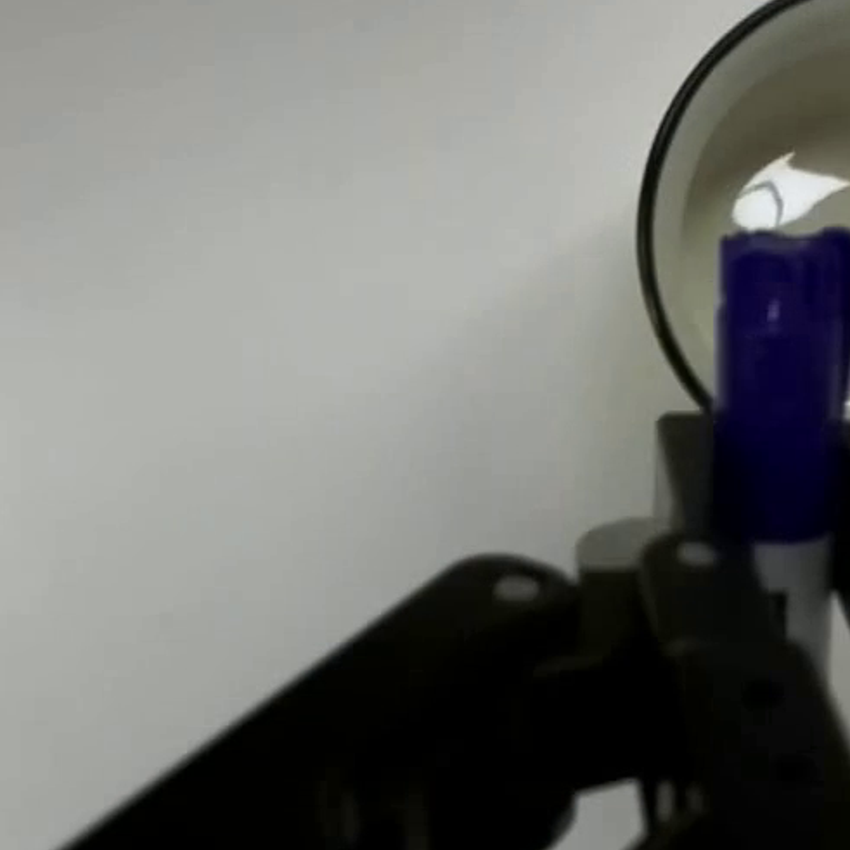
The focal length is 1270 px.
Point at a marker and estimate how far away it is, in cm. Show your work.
Location: (790, 293)
Opposite edges: (716, 444), (839, 449)
Apparent span = √((839 - 716)² + (449 - 444)²) = 123 px
Actual span ≈ 1.5 cm
Distance = focal length · actual span / apparent span = 1270 · 1.5 / 123 = 15.5 cm
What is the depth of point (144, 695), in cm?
32.5
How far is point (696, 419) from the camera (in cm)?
16.7
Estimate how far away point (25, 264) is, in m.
0.327
